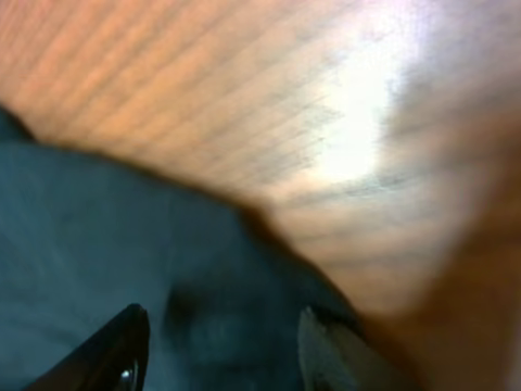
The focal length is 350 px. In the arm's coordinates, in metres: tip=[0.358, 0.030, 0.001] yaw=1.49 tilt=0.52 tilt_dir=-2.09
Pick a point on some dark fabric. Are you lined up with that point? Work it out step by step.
Dark fabric: at (37, 237)
Spot straight below the gripper: (242, 303)
Gap right in the image ≈ -0.102 m
Gap up in the image ≈ 0.002 m
Image right, in the arm's axes = (cos(yaw), sin(yaw)) = (cos(1.49), sin(1.49)) = (0.081, 0.997)
Image up, in the arm's axes = (-sin(yaw), cos(yaw)) = (-0.997, 0.081)
Move = gap right · image right + gap up · image up = -0.102 · (0.081, 0.997) + 0.002 · (-0.997, 0.081) = (-0.010, -0.102) m
Target = tip + move = (0.358, 0.030) + (-0.010, -0.102) = (0.348, -0.072) m
Length of the move = √((-0.010)² + (-0.102)²) = 0.102 m
Lined up (within 0.02 m)? 0.102 ≥ 0.02, so no
